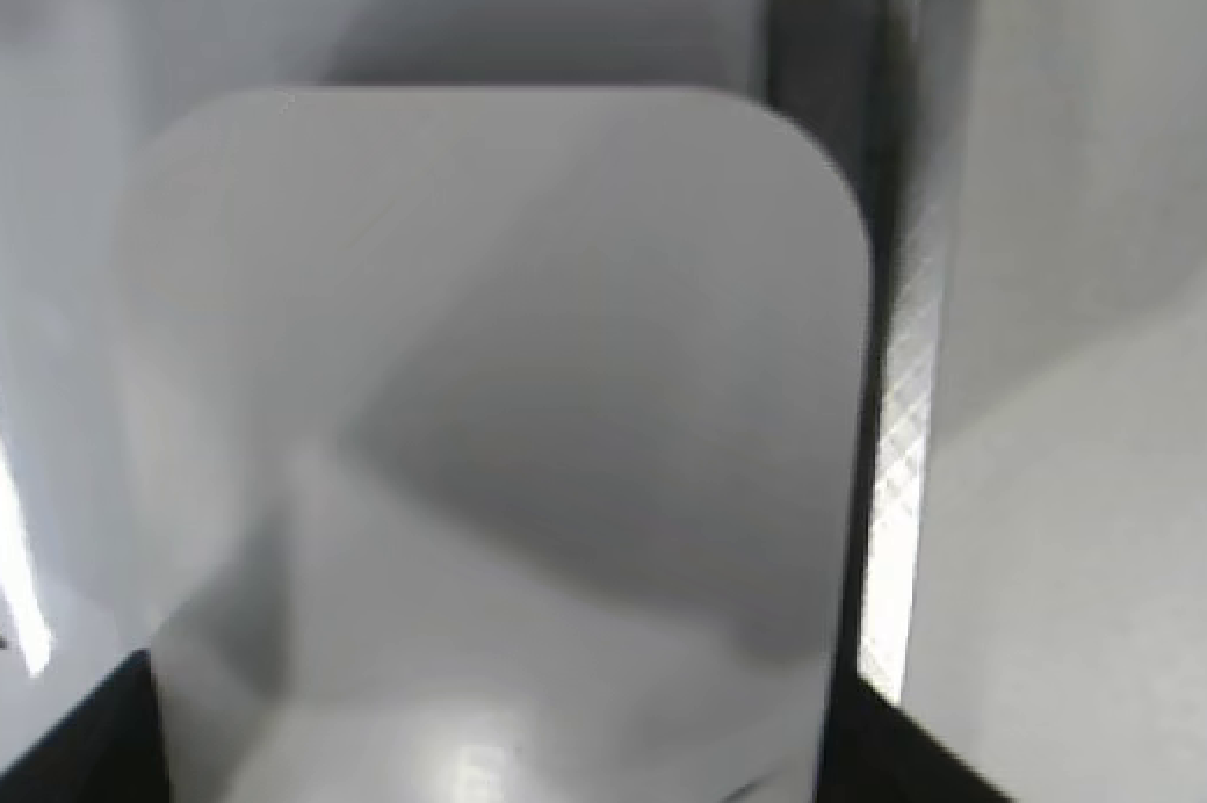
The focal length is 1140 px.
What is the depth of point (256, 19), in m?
0.11
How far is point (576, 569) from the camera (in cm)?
9.6
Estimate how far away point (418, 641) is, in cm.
9.9
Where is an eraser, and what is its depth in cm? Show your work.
Location: (500, 597)
Endpoints: (172, 584), (839, 584)
Size in the image = 839 - 172 = 667 px
Physical size ≈ 5.8 cm
Distance from the camera = focal length × physical size / size in the image = 1140 × 5.8 / 667 = 9.9 cm
